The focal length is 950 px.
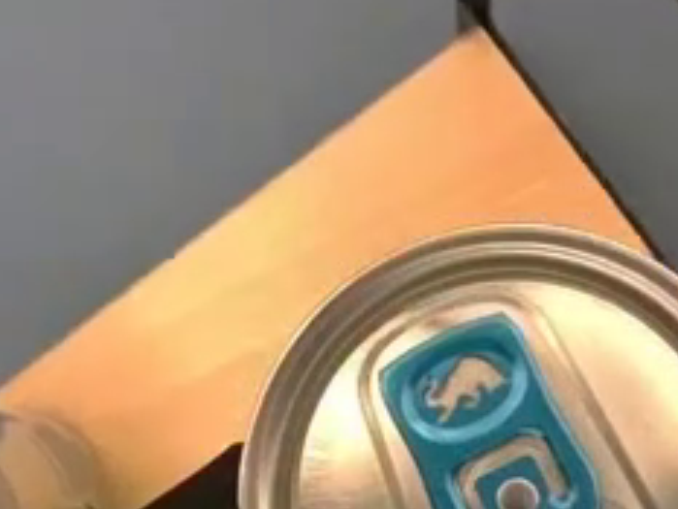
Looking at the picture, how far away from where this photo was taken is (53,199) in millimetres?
349

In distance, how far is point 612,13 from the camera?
0.350 metres

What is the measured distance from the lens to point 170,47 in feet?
1.133

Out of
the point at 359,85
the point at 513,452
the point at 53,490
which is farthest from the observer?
the point at 359,85

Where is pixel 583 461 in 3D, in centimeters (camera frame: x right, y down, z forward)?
(2.3, 2.0, 8.8)

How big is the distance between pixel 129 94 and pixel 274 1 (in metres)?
0.061

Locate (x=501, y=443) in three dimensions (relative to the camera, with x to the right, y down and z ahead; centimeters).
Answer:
(1.6, 1.8, 8.8)

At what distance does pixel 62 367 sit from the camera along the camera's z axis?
287 mm

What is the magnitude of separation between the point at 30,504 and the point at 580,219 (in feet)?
0.537

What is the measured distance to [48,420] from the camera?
0.897ft

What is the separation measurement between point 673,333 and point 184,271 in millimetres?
209

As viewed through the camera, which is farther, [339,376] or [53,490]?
[53,490]

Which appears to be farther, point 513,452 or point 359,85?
point 359,85

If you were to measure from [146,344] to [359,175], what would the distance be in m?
0.080

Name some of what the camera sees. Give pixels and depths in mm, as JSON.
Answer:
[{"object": "can", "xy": [513, 493], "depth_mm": 88}]

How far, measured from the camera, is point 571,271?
3.62 inches

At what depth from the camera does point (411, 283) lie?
0.305 ft

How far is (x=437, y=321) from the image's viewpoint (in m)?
0.093
